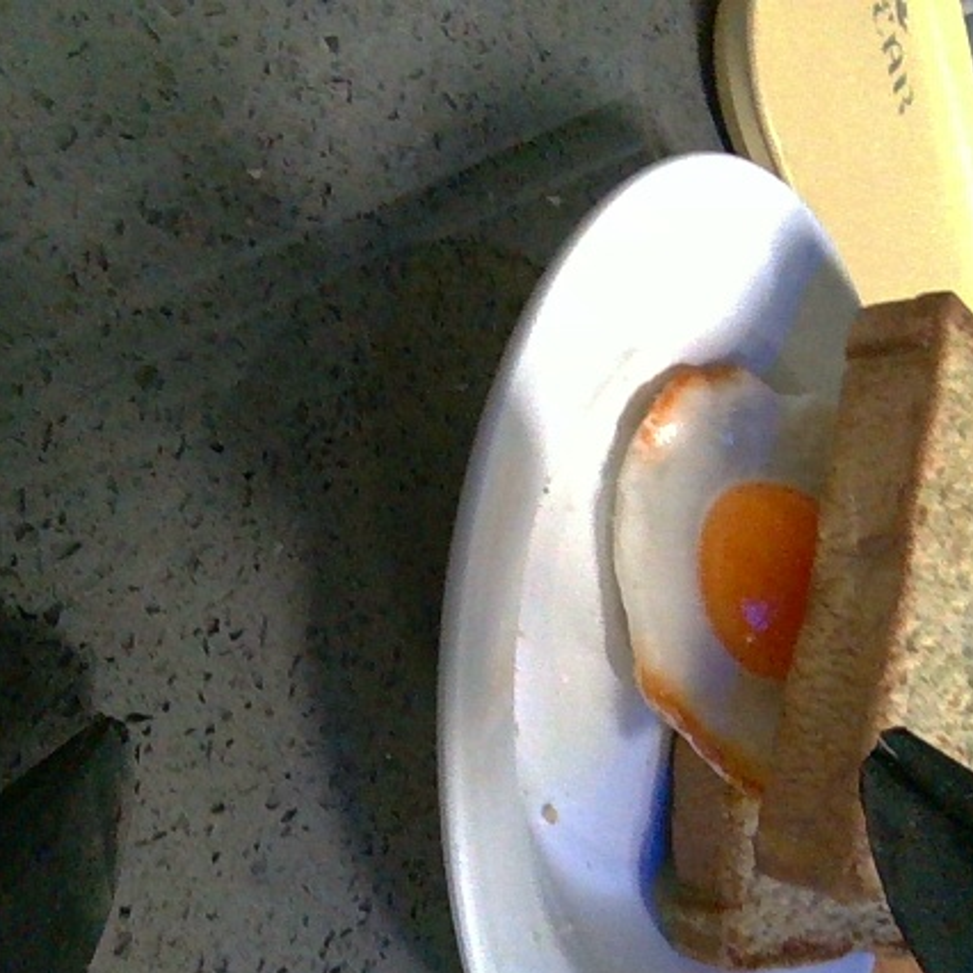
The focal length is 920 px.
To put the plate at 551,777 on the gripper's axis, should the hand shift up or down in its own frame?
Move the gripper down.

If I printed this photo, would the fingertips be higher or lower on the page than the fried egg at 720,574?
The fingertips are lower in the photo.

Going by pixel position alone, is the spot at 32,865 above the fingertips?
Nope.

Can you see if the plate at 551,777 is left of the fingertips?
nope

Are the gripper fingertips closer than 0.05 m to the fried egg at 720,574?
nope

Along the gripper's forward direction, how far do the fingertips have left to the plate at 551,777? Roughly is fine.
5 cm in the pointing direction.

